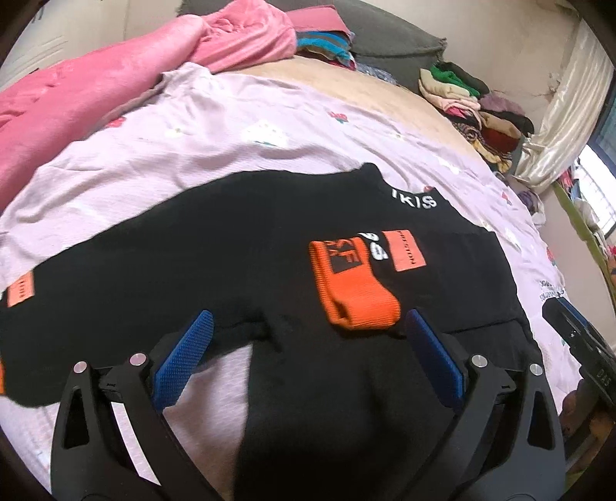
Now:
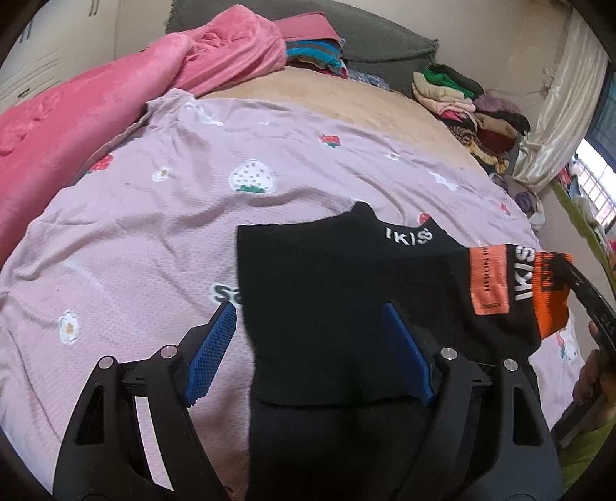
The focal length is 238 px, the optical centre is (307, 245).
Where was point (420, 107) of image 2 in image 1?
[426, 102]
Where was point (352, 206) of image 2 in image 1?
[360, 166]
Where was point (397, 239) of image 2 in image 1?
[403, 200]
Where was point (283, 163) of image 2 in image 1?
[294, 127]
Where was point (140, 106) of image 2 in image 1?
[156, 75]
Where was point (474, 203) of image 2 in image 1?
[476, 187]
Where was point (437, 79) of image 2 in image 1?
[443, 76]
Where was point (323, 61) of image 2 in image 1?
[332, 52]
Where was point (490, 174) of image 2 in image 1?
[492, 171]
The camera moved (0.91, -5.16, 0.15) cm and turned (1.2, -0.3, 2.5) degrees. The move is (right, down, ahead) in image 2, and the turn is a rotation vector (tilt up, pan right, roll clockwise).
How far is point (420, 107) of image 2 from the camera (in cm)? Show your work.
Match in image 1: (426, 102)
Lens distortion: too large to triangulate
Depth by eye ≈ 128.3 cm
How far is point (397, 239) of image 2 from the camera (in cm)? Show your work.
Match in image 1: (403, 200)
Lens distortion: too large to triangulate
Depth by eye ≈ 29.5 cm
